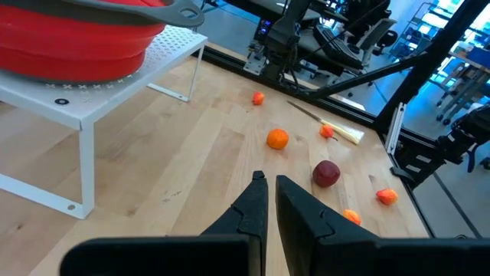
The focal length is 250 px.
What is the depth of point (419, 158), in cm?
76.5
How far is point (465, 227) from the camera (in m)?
2.103
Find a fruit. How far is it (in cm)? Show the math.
Pixel: (327, 171)
Opposite edges: (316, 183), (334, 165)
Apparent size = √((334 − 316)² + (183 − 165)²) = 25 px
Real size ≈ 4.6 cm
Distance = focal length × real size ÷ apparent size = 250 × 4.6 ÷ 25 = 46.0 cm
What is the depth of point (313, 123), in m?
0.642
